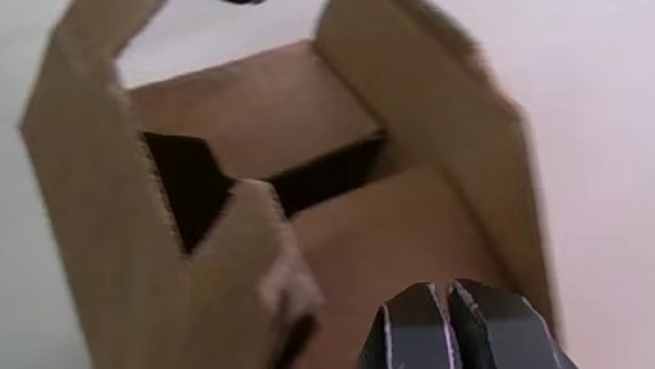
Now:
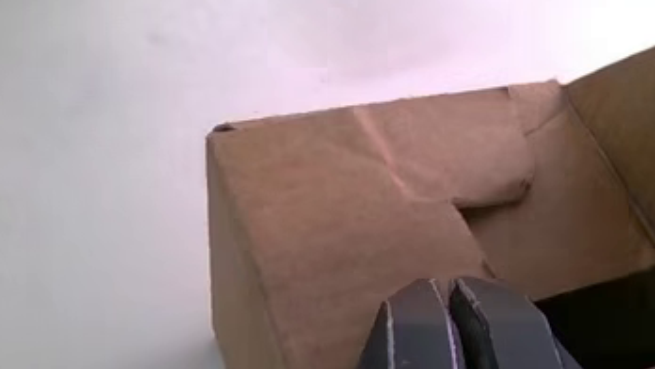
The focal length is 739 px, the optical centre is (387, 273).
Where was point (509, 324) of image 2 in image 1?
on the gripper
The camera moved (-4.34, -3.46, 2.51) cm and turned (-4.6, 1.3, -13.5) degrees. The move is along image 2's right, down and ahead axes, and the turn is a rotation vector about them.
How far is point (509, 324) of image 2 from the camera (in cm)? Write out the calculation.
Match in image 1: it moves with the camera, so can't triangulate
Depth ≈ 7.8 cm
